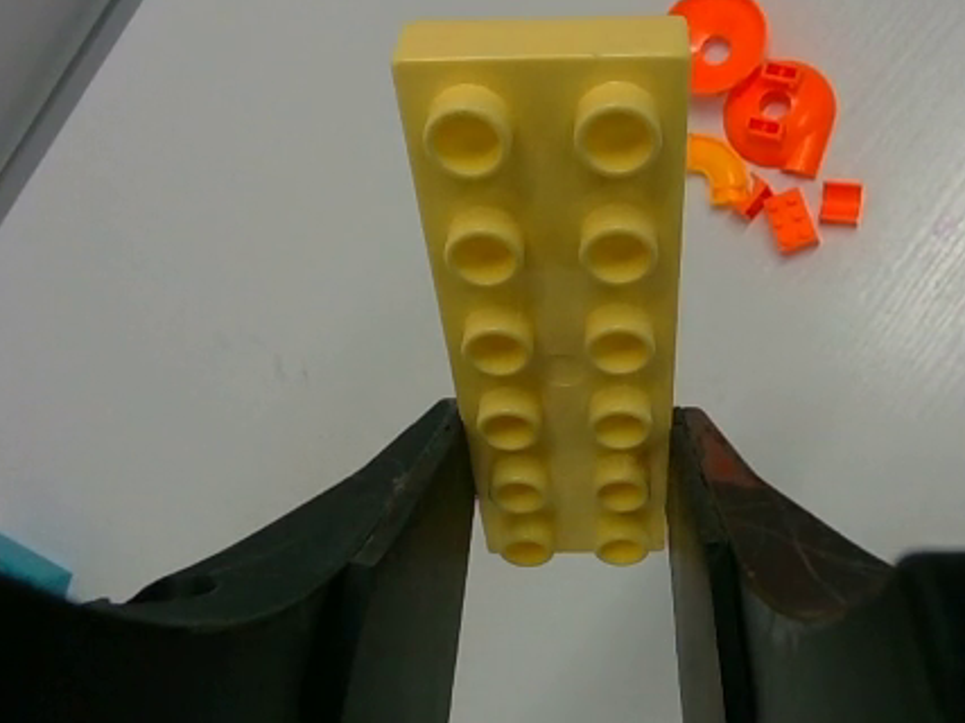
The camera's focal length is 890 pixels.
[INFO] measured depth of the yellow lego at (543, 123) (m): 0.098
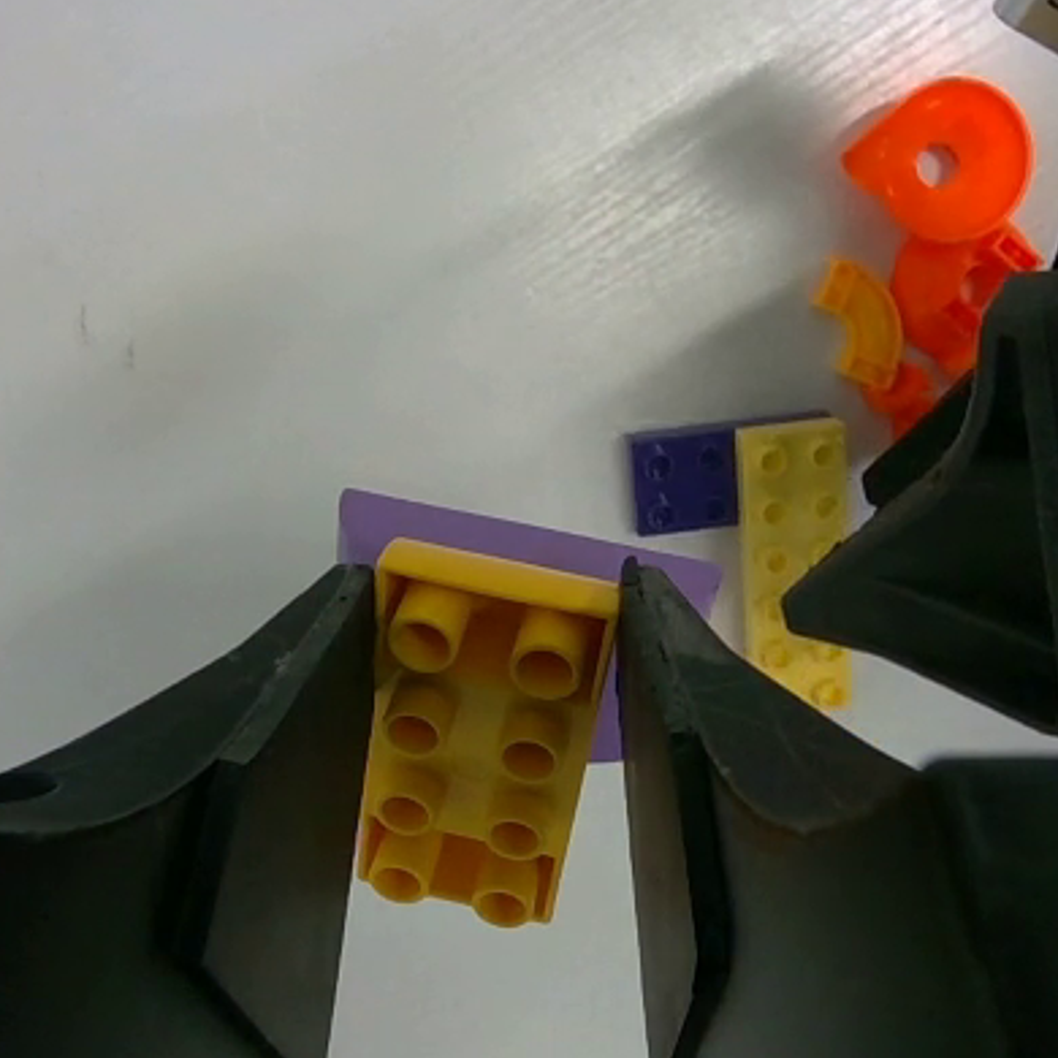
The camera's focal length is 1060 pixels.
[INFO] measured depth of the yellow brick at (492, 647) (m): 0.140
